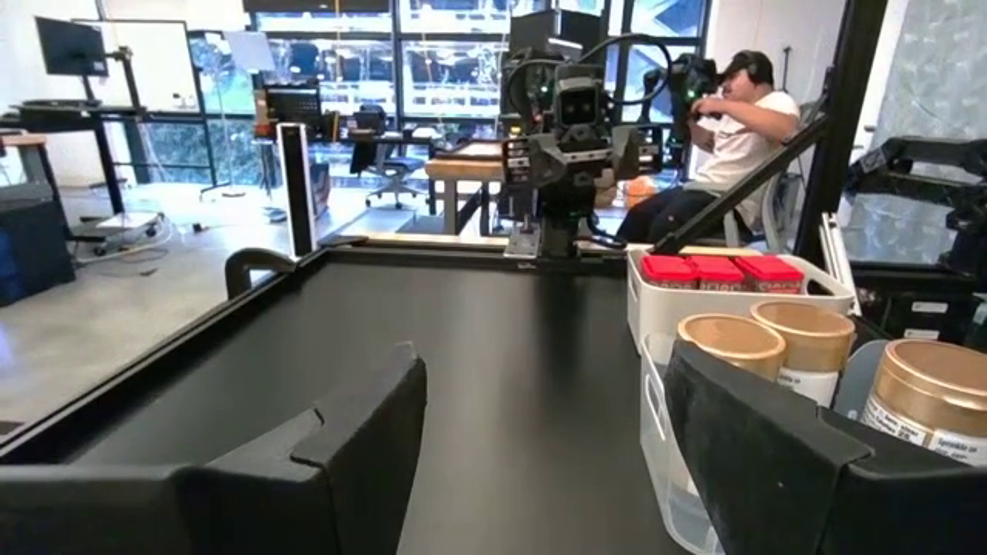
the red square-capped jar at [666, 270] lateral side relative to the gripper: Right
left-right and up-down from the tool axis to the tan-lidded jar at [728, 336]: Right by 0.113 m / down by 0.063 m
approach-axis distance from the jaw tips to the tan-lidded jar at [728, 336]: 0.146 m
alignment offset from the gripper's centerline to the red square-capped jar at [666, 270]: Right by 0.156 m / down by 0.102 m
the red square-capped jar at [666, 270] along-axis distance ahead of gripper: 0.375 m
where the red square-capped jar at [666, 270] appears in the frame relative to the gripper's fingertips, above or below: Above
